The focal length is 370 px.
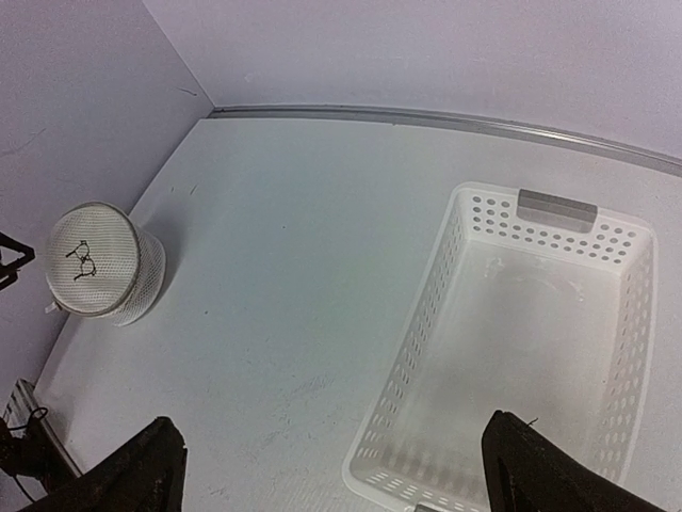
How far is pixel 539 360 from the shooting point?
1.005 ft

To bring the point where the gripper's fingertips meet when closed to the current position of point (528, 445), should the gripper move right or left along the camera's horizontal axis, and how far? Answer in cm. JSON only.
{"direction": "right", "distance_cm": 4.8}

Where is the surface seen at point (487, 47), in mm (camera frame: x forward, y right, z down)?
(401, 204, -277)

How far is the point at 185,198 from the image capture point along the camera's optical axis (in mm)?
617

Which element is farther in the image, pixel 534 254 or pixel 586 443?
pixel 534 254

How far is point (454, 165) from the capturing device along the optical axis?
1.497 ft

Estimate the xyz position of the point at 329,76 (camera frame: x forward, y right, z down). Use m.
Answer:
(0.582, -0.006, -0.312)

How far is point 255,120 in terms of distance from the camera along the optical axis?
67.1 centimetres

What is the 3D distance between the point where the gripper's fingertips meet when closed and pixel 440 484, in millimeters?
264

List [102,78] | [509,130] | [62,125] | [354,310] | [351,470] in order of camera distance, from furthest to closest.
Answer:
[102,78]
[62,125]
[509,130]
[354,310]
[351,470]

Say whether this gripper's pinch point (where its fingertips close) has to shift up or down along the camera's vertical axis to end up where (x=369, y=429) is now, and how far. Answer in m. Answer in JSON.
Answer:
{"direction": "down", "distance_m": 0.085}

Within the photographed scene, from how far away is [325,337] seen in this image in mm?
398

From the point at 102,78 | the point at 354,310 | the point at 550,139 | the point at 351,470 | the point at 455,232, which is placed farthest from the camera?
the point at 102,78

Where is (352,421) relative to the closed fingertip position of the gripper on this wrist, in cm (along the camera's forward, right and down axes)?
(24.6, 1.8, 11.4)

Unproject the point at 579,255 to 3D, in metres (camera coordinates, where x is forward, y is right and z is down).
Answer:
(0.326, 0.259, -0.001)

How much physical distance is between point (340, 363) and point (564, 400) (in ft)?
0.76

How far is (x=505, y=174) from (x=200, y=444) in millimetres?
502

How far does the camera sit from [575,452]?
25.0 cm

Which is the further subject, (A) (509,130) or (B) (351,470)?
(A) (509,130)

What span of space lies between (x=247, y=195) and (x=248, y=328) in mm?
224

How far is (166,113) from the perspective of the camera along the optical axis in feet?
2.30

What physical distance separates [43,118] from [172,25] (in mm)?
320

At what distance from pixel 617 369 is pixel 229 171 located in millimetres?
622

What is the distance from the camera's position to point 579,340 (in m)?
0.30

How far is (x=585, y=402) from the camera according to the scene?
0.27 metres

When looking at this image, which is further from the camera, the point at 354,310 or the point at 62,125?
the point at 62,125

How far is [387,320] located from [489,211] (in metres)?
0.16
